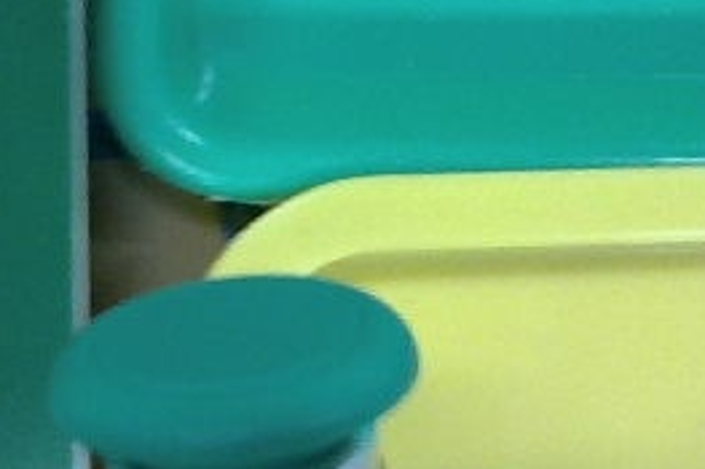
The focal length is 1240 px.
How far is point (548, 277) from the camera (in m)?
0.261
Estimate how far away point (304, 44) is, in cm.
25.1
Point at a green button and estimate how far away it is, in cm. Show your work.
Position in the image: (215, 384)
Edges: (52, 385), (411, 385)
Size in pixels = 411 − 52 = 359 px
True size ≈ 4.1 cm
Distance from the camera = focal length × true size / size in pixels = 1240 × 4.1 / 359 = 14.2 cm
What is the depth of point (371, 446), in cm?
13.8
